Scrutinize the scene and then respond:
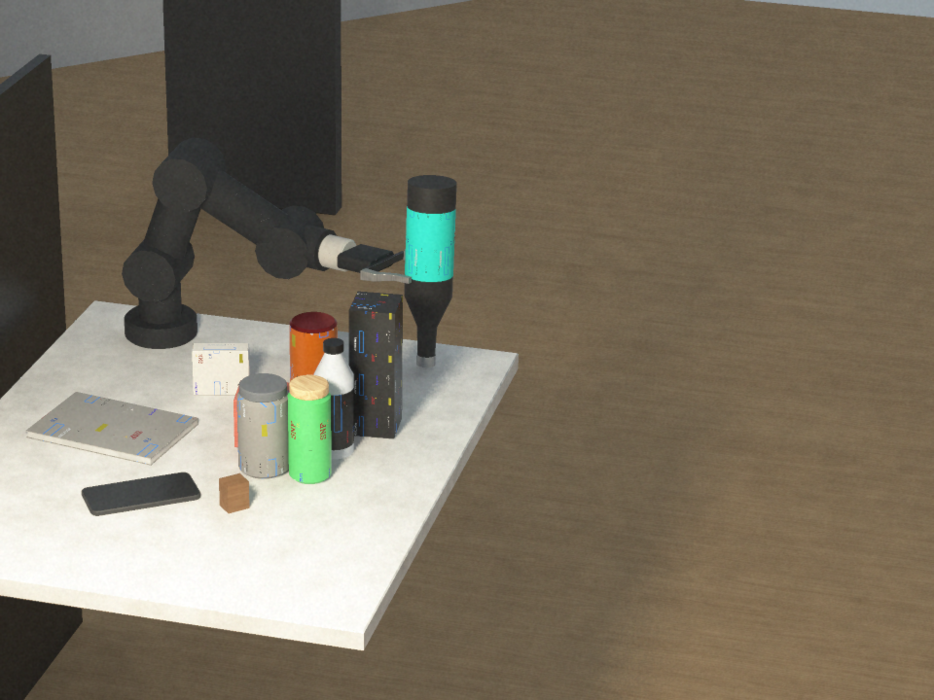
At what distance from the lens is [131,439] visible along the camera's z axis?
3.715 m

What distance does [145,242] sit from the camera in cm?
398.9

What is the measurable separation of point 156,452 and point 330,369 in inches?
11.30

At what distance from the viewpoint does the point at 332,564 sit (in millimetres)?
3420

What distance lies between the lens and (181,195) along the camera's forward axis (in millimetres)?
3908

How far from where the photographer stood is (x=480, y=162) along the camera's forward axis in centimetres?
659.1

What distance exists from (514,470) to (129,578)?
5.766 feet

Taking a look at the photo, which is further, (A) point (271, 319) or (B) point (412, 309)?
(A) point (271, 319)

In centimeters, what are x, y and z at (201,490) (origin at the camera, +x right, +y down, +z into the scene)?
(-38.1, 20.2, 360.3)

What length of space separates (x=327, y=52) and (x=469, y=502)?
5.150 ft

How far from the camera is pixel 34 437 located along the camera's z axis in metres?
3.738

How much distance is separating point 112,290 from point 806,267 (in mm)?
1645

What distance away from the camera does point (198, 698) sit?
427.5 cm

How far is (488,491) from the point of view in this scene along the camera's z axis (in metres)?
4.960

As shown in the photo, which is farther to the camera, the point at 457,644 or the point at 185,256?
the point at 457,644

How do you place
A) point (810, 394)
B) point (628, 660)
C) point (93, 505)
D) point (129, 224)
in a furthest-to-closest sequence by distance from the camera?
point (129, 224)
point (810, 394)
point (628, 660)
point (93, 505)

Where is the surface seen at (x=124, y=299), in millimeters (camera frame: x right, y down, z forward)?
(-788, -115, 5761)
